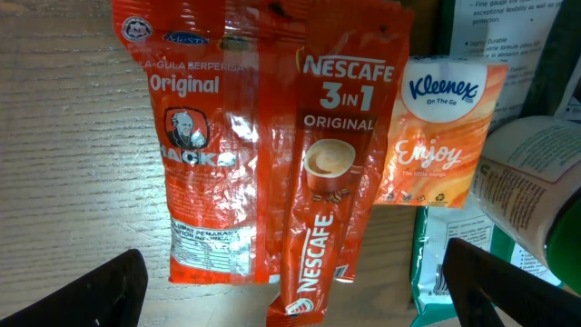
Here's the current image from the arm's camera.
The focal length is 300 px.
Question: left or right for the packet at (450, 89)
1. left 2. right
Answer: 2. right

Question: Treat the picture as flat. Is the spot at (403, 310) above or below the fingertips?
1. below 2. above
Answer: 1. below

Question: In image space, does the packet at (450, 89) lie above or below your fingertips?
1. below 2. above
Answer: 2. above

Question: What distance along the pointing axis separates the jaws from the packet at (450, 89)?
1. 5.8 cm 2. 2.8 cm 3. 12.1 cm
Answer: 1. 5.8 cm

